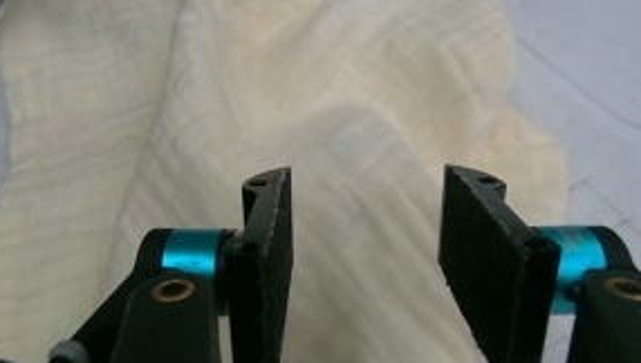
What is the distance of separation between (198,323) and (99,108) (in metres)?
0.171

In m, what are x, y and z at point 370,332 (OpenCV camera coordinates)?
(0.015, 0.046, 0.149)

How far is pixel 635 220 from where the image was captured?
169 millimetres

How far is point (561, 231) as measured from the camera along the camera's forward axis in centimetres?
8.0

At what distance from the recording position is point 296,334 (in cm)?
14.8

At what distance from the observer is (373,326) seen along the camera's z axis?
0.150m

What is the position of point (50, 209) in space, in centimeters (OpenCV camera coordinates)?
(-9.9, 1.0, 17.6)

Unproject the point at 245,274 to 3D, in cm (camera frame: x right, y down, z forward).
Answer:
(-1.1, 1.4, 7.0)

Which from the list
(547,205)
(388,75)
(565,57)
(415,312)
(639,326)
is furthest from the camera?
(565,57)

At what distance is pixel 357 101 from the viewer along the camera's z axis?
0.192 meters

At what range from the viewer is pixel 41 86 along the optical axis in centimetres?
21.3

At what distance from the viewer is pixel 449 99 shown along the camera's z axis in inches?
7.28

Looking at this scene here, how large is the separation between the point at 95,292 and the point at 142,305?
0.109 meters

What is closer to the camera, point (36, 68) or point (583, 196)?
point (583, 196)

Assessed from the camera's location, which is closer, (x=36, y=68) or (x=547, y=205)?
(x=547, y=205)

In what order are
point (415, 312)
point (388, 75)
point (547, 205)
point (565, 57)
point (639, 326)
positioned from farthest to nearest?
point (565, 57)
point (388, 75)
point (547, 205)
point (415, 312)
point (639, 326)

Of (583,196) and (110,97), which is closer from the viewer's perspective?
(583,196)

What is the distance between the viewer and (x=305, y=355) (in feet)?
0.475

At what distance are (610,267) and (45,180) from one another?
0.608 feet

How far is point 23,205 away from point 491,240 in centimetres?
16.8

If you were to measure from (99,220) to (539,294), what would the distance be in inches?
5.93

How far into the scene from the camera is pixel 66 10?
24.4 centimetres

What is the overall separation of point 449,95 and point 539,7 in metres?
0.093
